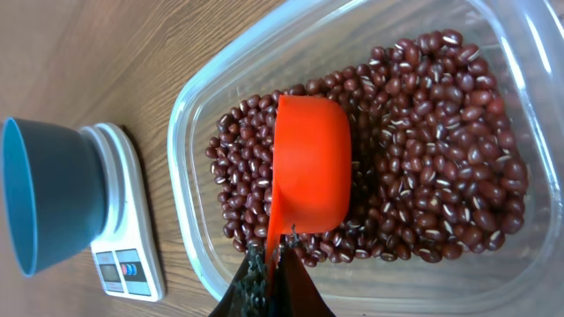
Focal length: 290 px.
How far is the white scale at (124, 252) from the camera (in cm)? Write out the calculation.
True size ~ 21.3 cm
Opposite edges: (98, 124), (134, 298)
Size in pixels = sqrt((134 - 98)**2 + (298 - 124)**2) = 178 px
Distance from the camera = focal length * true size / size in pixels = 290 * 21.3 / 178 = 34.7 cm
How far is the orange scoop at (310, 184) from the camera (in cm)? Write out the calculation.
True size ~ 5.7 cm
Opposite edges: (307, 232), (317, 97)
Size in pixels = sqrt((317 - 307)**2 + (232 - 97)**2) = 135 px
Distance from the camera = focal length * true size / size in pixels = 290 * 5.7 / 135 = 12.2 cm
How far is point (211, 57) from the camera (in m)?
0.244
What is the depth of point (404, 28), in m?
0.144
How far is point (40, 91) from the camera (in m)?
0.627
